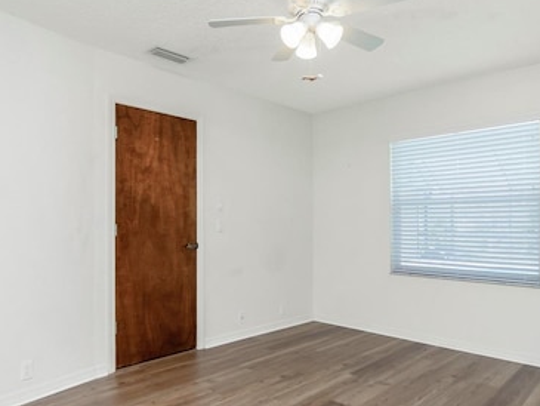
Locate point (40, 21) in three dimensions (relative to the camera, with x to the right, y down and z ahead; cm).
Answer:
(-161, -126, 306)

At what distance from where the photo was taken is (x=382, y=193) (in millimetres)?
4815

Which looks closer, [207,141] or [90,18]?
[90,18]

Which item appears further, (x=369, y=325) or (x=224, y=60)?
(x=369, y=325)

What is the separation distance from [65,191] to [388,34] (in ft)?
8.80

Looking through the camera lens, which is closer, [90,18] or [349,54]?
[90,18]

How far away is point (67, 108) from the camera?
3.30 metres

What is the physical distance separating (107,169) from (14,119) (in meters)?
0.76

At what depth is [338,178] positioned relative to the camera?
5.25 meters

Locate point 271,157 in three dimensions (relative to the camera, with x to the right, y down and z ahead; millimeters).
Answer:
(18, -515, 5000)

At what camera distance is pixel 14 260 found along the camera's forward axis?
2925 millimetres

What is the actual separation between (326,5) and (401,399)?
2.62m

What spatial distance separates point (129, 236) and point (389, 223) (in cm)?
277

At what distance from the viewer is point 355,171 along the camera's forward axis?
5.08 m

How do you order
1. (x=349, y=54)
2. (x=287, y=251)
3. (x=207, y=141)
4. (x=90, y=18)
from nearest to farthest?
(x=90, y=18)
(x=349, y=54)
(x=207, y=141)
(x=287, y=251)

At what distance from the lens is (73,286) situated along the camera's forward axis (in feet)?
10.7

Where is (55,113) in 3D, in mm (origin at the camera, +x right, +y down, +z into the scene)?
(-1603, -662, 3225)

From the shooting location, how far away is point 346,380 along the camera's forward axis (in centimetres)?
333

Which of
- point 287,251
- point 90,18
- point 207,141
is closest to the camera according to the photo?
point 90,18

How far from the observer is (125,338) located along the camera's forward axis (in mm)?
3583

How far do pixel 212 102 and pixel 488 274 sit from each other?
3191 millimetres

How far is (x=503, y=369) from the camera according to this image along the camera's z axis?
355 centimetres

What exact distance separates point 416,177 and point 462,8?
6.71 feet
